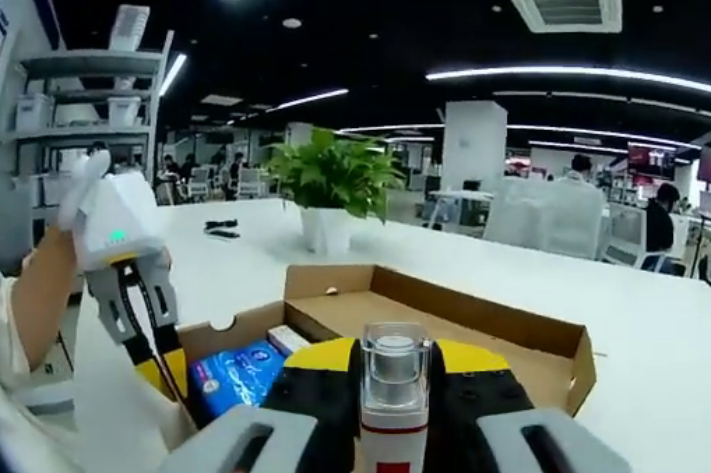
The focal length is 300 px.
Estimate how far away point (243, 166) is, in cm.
505.5
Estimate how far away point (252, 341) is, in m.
0.27
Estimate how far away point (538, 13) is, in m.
1.87
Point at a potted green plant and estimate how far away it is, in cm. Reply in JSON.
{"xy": [330, 187], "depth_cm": 73.5}
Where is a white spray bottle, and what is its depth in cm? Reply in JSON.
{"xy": [391, 434], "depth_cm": 9.1}
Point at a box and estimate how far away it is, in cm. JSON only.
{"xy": [502, 336], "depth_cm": 30.4}
